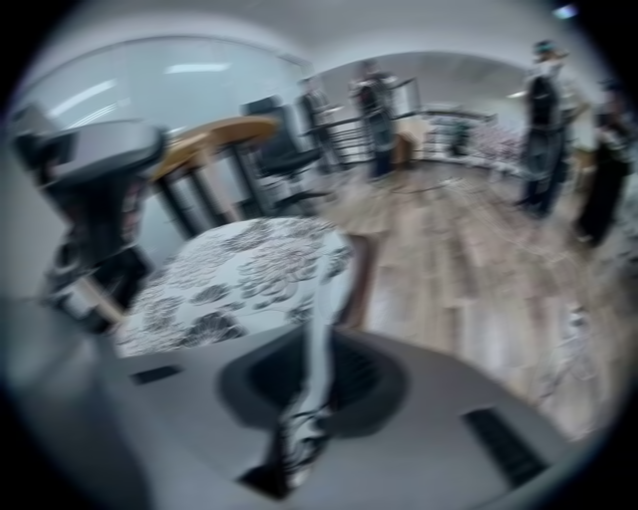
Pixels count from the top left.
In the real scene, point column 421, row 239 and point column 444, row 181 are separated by 1203 mm, point to point.
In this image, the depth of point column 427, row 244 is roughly 734 mm.
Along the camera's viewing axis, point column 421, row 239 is 776 mm out.
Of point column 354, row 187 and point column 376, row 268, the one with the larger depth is point column 354, row 187.
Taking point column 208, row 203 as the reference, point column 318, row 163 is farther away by 1938 mm.
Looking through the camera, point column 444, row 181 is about 1304 mm away.
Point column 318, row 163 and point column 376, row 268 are 2840 mm apart.
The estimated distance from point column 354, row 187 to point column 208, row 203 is 1529 mm.
